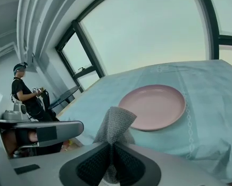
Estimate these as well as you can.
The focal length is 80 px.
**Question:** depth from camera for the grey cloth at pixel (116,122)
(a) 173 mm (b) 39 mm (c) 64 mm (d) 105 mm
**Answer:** d

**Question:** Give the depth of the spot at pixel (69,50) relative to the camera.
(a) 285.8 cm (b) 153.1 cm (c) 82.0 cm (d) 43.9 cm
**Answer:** b

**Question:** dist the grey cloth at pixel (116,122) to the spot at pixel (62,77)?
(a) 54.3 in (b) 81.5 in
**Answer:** b

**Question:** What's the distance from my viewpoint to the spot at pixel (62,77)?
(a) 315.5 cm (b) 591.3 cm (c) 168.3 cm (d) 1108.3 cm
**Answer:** c

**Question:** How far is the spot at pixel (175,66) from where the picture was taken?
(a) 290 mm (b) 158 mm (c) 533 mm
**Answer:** c

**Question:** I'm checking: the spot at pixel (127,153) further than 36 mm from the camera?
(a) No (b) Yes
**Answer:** b

